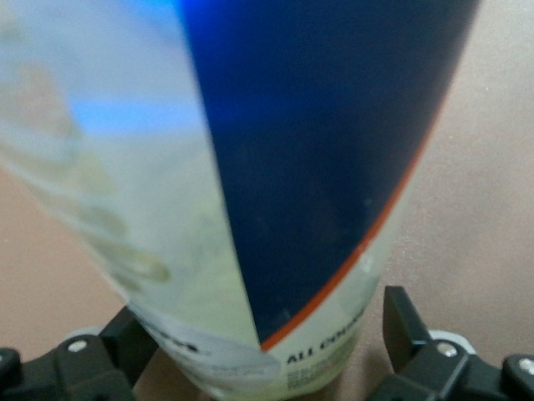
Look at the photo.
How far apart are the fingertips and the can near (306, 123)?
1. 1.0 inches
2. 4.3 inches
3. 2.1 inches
2
